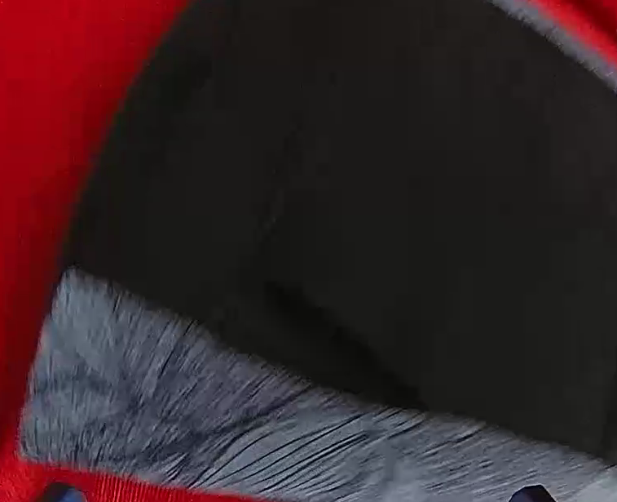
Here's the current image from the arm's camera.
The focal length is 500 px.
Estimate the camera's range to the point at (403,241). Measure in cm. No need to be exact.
20
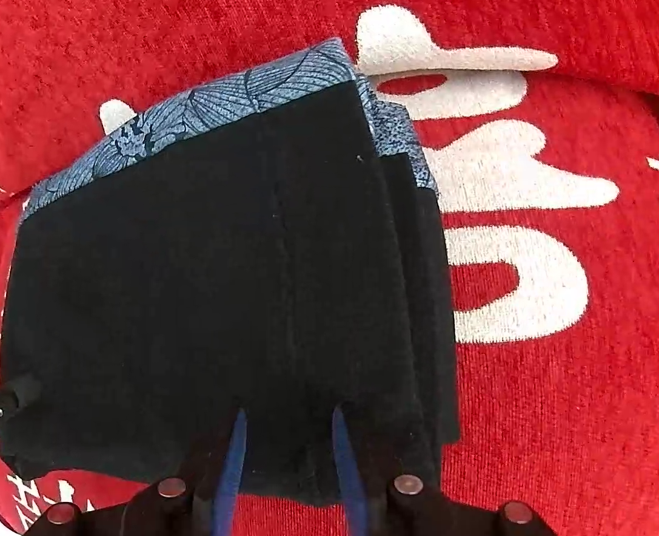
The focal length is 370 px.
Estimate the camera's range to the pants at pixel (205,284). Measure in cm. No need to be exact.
15
